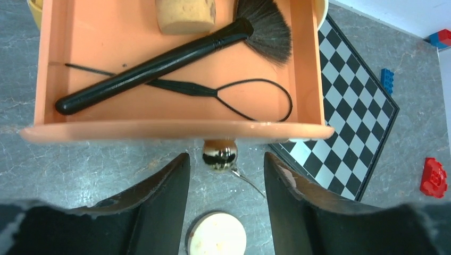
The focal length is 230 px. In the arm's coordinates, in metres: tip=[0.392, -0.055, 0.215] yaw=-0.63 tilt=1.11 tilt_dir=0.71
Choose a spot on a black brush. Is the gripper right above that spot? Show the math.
Black brush: at (259, 27)
Where the gripper would land: (226, 156)
Gap right in the image ≈ 0.037 m
Gap up in the image ≈ 0.110 m
Image right, in the arm's axes = (cos(yaw), sin(yaw)) = (cos(-0.63), sin(-0.63)) = (0.808, -0.589)
Image up, in the arm's axes = (-sin(yaw), cos(yaw)) = (0.589, 0.808)
Move = gap right × image right + gap up × image up = 0.037 × (0.808, -0.589) + 0.110 × (0.589, 0.808) = (0.095, 0.067) m
New position = tip + move = (0.392, -0.055) + (0.095, 0.067) = (0.487, 0.012) m
Distance to move = √(0.095² + 0.067²) = 0.116 m
Lined up (within 0.02 m)? 0.116 ≥ 0.02, so no
